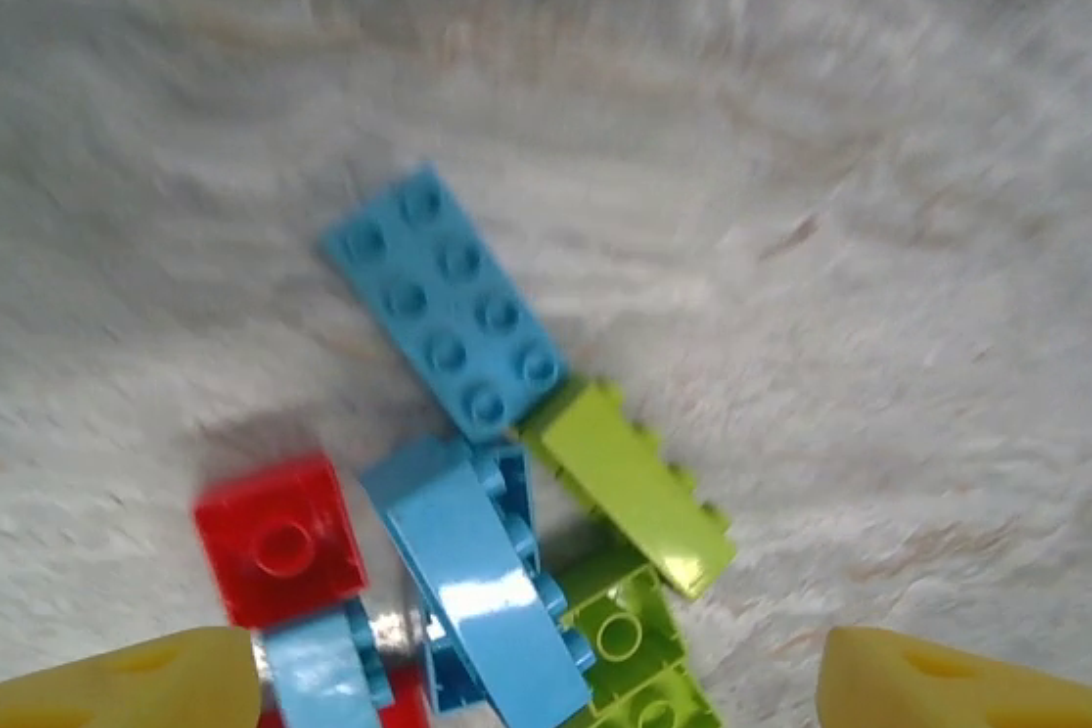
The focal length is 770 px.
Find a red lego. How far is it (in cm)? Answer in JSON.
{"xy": [274, 527], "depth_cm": 17.2}
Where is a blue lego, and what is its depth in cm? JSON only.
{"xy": [409, 253], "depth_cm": 18.0}
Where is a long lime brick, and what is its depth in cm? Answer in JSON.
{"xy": [580, 433], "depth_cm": 18.6}
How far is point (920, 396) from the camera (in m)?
0.260
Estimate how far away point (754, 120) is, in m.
0.230
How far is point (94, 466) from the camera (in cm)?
18.0
